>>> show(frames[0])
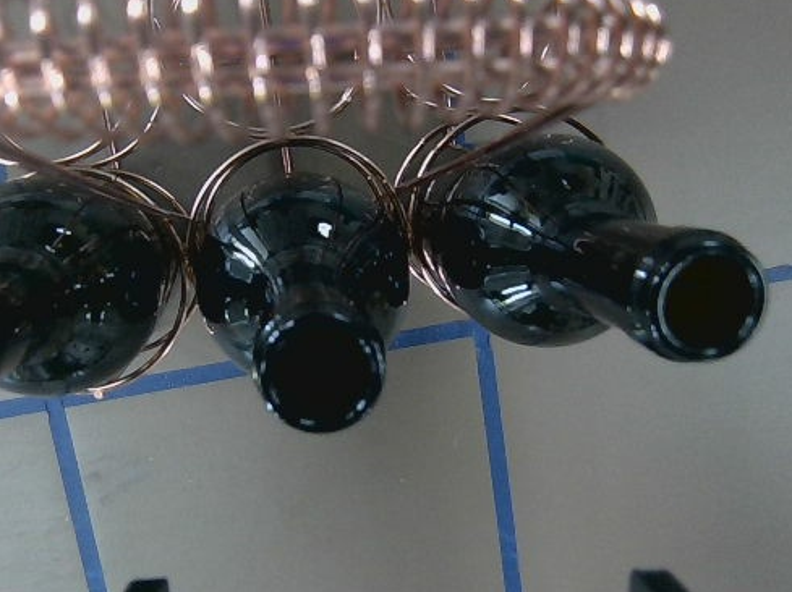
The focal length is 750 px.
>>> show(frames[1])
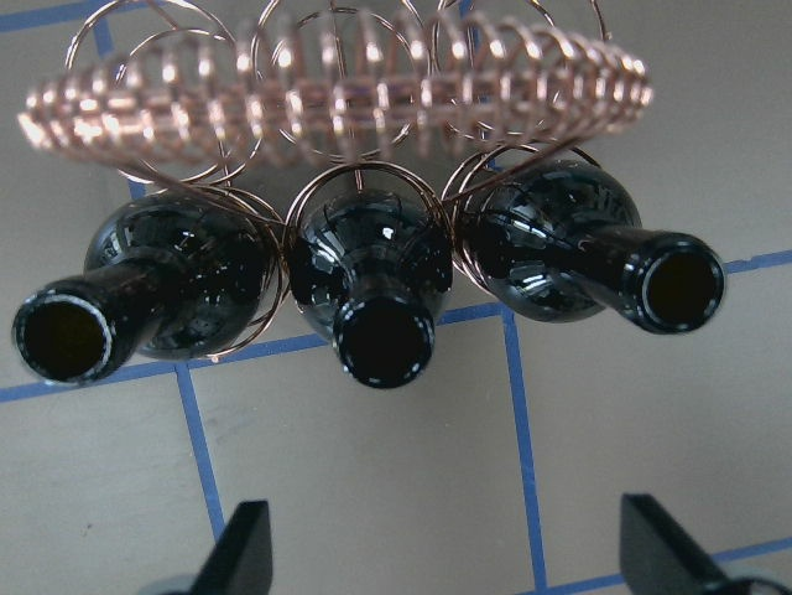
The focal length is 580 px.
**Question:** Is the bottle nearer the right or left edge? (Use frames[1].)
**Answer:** Left.

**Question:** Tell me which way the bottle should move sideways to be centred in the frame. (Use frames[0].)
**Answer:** Right.

